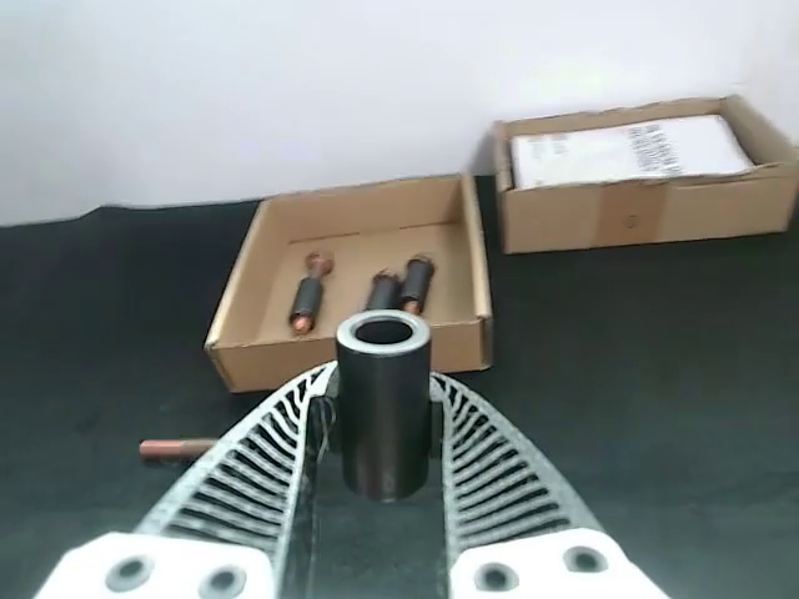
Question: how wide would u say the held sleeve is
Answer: 0.019 meters

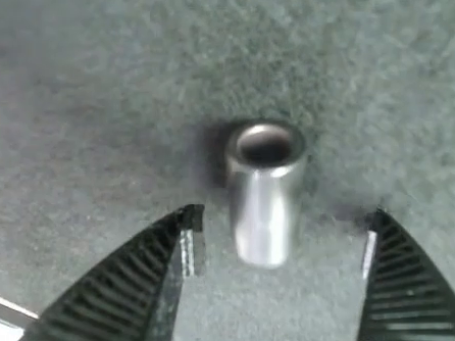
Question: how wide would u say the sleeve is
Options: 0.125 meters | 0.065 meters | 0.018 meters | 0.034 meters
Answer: 0.018 meters

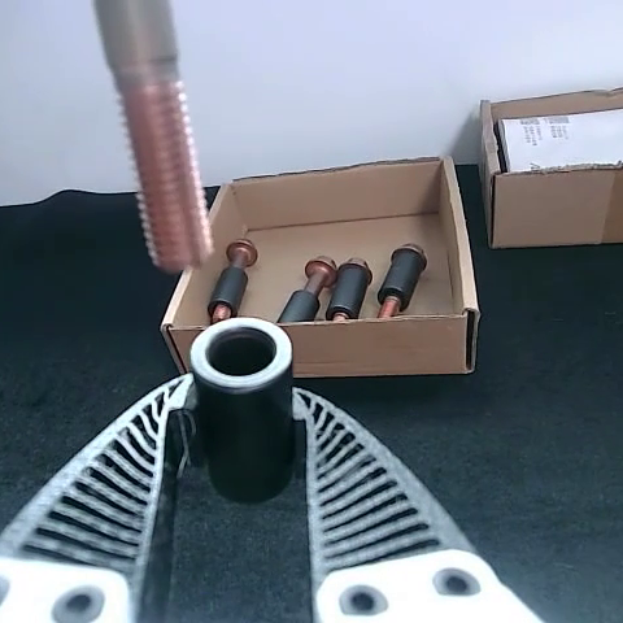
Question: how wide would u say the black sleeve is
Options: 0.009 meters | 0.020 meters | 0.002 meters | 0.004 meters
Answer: 0.020 meters

